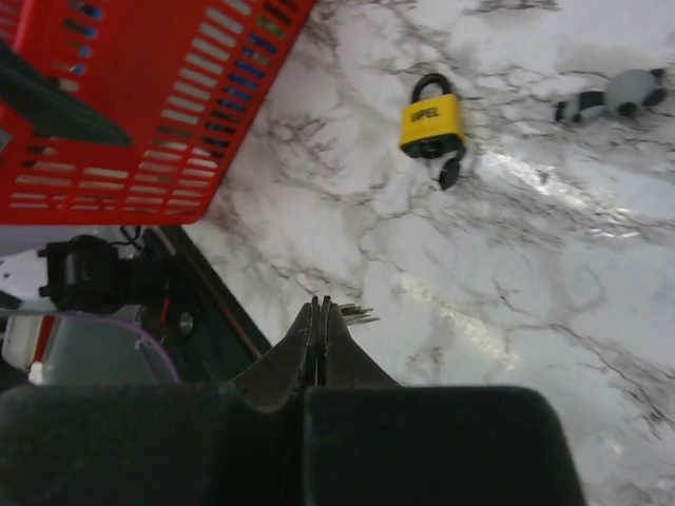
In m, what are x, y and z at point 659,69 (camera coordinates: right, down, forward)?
(0.186, -0.108, 0.238)

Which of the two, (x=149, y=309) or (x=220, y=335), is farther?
(x=149, y=309)

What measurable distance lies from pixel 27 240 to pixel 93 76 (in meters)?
0.528

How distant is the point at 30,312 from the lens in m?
0.456

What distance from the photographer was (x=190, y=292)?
0.544 meters

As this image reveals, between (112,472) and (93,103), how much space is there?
410 millimetres

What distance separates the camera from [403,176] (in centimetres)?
35.4

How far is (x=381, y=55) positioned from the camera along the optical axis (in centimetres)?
37.8

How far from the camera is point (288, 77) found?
0.459 meters

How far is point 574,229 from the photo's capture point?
268 mm

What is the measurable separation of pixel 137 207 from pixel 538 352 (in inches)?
16.56

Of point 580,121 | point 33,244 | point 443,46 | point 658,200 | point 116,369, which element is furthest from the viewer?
point 33,244

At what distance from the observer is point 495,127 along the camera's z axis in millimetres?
306

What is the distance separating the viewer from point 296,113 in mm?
445

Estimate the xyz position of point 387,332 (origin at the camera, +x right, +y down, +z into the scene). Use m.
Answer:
(0.040, 0.066, 0.353)

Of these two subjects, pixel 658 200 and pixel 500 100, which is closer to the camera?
pixel 658 200

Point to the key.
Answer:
(355, 312)

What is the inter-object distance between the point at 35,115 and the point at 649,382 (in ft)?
1.208
